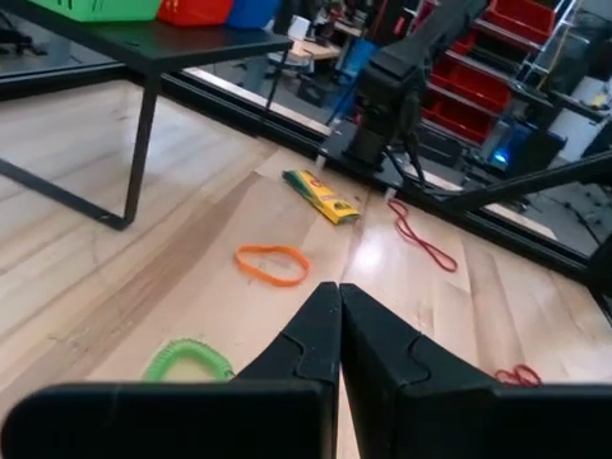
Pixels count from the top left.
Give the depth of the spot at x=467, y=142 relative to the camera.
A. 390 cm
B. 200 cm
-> A
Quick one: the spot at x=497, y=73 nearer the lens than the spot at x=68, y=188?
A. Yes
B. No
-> B
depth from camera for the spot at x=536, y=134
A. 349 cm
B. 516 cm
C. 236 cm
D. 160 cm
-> A
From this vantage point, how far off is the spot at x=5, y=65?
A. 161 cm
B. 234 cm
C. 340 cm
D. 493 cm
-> B
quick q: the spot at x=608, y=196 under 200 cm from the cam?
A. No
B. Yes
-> A
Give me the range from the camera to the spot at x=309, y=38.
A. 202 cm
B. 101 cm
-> A
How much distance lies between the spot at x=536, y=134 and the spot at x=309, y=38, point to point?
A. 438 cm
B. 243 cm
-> B
